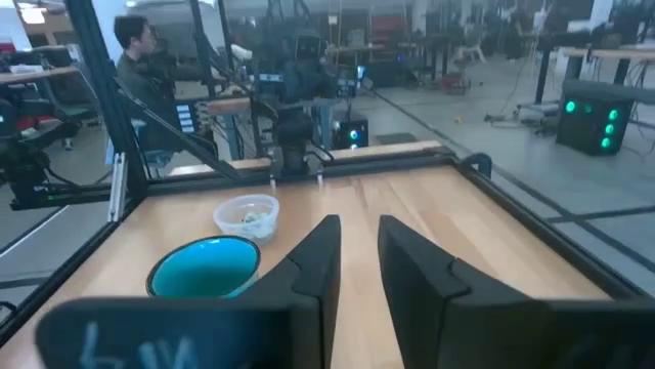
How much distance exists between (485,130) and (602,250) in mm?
2300

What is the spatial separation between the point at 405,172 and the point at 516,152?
10.155ft

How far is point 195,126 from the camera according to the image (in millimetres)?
2188

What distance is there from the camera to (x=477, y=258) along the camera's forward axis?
458 mm

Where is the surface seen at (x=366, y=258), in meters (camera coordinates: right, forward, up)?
(0.057, 0.478, -0.106)

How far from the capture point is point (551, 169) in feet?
9.49

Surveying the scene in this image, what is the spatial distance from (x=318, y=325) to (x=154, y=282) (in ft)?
1.02

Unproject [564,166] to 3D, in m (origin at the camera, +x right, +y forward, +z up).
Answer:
(2.104, 2.911, 0.163)

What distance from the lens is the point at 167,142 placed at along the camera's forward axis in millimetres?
764

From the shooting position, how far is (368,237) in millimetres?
528

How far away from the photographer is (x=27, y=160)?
746 millimetres

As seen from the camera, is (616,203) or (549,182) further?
(549,182)

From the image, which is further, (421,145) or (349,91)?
(421,145)

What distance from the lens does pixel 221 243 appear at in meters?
0.38

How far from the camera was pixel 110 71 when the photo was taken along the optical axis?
2.119 ft

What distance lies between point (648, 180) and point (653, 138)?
955 millimetres

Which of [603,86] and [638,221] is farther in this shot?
[603,86]

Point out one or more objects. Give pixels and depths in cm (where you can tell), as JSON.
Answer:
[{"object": "person", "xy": [138, 56]}, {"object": "teal speckled mug", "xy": [203, 263], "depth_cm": 38.3}]
